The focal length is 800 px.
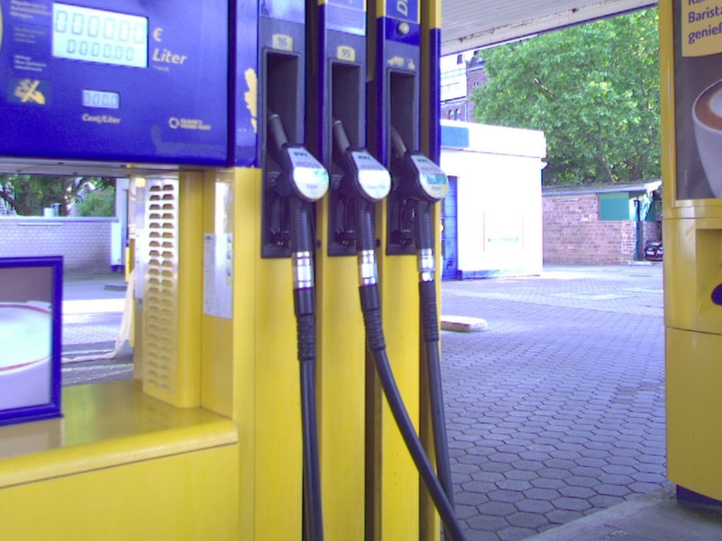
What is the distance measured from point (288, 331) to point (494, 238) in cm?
1486

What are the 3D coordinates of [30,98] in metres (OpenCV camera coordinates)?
(-0.50, -0.25, 1.20)

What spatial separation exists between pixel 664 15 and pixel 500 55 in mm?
38563

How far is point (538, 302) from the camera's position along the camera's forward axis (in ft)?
54.1

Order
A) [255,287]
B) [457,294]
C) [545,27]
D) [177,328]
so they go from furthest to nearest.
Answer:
[255,287], [457,294], [545,27], [177,328]

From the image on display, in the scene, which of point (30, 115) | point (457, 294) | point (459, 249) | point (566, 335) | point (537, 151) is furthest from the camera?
point (537, 151)

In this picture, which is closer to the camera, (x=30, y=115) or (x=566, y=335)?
(x=30, y=115)

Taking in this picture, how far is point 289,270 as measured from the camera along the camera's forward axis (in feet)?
67.5

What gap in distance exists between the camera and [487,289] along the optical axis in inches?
797

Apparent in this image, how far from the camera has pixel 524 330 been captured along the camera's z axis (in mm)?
11232

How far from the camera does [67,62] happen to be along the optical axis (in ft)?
4.72

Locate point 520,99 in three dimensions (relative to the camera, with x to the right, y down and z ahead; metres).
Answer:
(7.87, -8.11, 38.56)

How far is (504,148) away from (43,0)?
78.0 feet

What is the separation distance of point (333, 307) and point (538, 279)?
44.8ft

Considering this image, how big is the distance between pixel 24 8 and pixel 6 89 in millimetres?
150

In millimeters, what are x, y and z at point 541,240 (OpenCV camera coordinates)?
(5810, -935, 25501)

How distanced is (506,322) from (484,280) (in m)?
10.8

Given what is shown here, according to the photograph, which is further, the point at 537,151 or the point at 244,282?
the point at 537,151

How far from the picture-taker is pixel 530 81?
136 feet

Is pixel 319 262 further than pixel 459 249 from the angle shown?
No

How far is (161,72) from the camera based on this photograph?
5.07ft

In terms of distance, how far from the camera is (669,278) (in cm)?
380

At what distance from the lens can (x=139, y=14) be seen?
1.36 m
